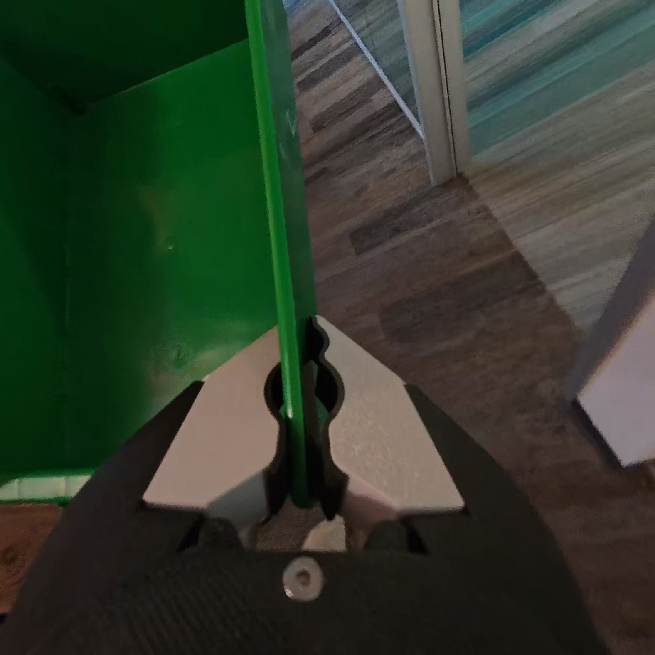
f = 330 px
From the camera's point of view, is the spot at pixel (x=297, y=6) or the spot at pixel (x=235, y=211) farther away?
spot at pixel (x=297, y=6)
depth of the spot at pixel (x=562, y=121)
Answer in m. Number only.
1.349
distance from camera to the spot at pixel (x=531, y=331)? Answer in m. Number only.
1.046
What's the camera's distance to the spot at pixel (x=612, y=227)? Answer in m. Number only.
1.097
Compute the norm of the vector from the spot at pixel (x=531, y=331) to the spot at pixel (x=297, y=6). Answer in m. Number only.
3.377
What's the depth of the spot at pixel (x=607, y=341) in this frame? Answer in m. Number only.
0.618
